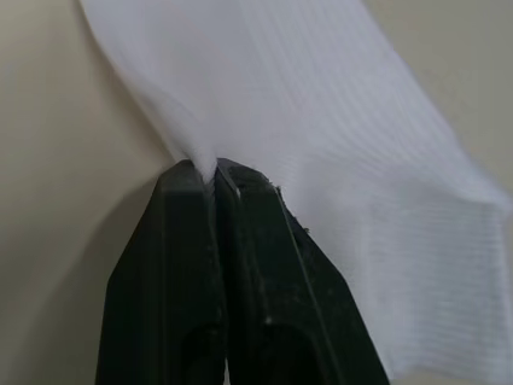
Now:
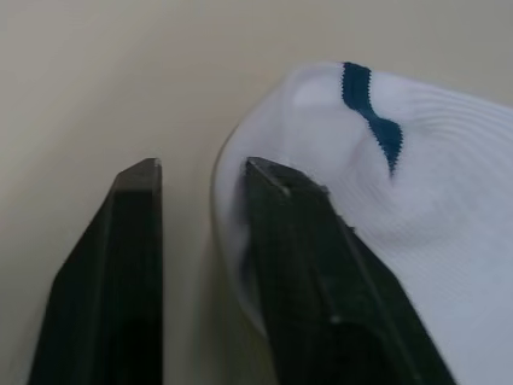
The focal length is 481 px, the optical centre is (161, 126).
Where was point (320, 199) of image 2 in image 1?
on the gripper
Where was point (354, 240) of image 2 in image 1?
on the gripper
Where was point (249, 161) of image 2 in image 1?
on the gripper
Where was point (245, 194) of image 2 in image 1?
on the gripper
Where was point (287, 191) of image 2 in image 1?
on the gripper
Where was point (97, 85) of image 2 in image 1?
out of view
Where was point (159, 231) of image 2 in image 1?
on the gripper
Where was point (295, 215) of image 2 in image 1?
on the gripper
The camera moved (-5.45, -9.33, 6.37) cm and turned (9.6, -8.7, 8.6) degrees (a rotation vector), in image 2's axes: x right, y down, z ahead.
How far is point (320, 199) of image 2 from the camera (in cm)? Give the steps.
Match in image 1: it moves with the camera, so can't triangulate
Depth by eye ≈ 7.5 cm
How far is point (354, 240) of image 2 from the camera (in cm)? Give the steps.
Match in image 1: it moves with the camera, so can't triangulate
Depth by eye ≈ 7.0 cm
